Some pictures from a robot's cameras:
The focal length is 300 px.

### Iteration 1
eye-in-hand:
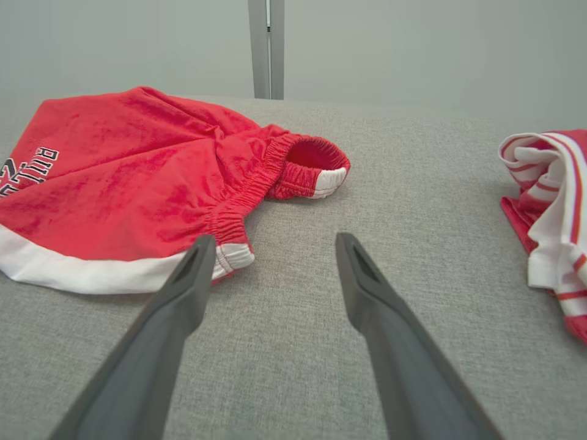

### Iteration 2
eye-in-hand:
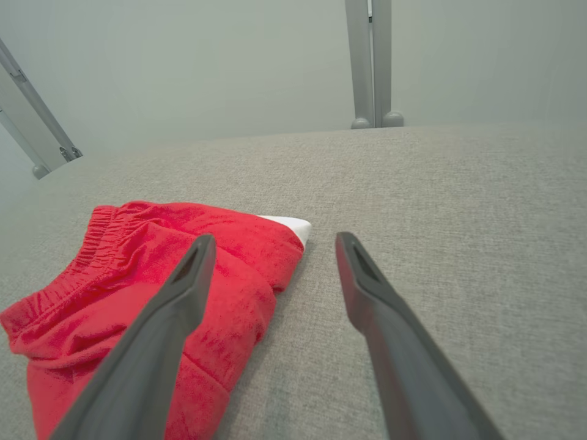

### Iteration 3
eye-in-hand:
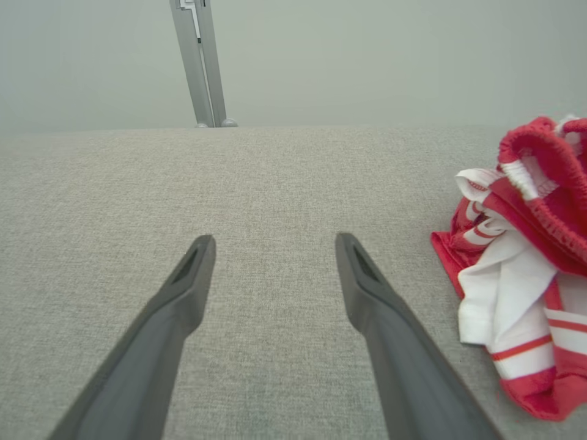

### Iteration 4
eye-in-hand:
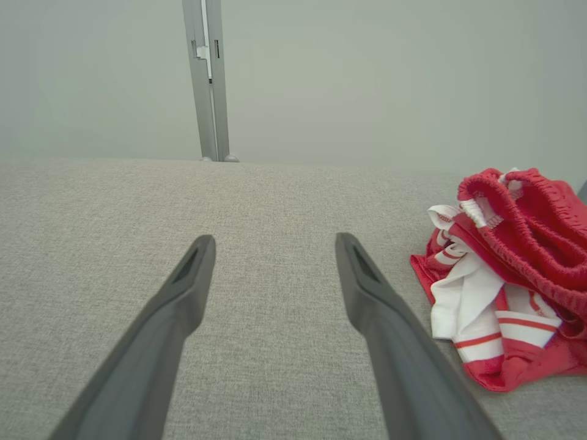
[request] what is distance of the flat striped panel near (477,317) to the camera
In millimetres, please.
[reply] 211 mm
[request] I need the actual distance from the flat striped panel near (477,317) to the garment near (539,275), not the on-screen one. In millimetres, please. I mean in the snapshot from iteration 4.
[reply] 47 mm
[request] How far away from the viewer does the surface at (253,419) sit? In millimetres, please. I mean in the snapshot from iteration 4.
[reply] 168 mm
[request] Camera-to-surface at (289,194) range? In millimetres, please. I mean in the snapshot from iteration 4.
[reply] 363 mm
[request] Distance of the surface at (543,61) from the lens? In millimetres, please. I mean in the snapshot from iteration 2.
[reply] 509 mm
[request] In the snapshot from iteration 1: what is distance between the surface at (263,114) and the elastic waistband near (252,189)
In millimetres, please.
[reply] 182 mm
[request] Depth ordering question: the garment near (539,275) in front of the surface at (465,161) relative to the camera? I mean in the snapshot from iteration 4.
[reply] Yep
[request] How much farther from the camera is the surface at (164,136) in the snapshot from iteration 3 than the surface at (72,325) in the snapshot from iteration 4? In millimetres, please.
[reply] 176 mm
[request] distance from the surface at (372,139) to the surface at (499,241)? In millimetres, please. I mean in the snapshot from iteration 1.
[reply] 151 mm
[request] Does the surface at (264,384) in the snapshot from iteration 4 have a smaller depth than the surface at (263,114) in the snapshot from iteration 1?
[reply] Yep
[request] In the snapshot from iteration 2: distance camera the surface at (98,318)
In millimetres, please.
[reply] 156 mm
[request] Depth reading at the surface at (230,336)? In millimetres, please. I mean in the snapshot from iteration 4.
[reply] 204 mm
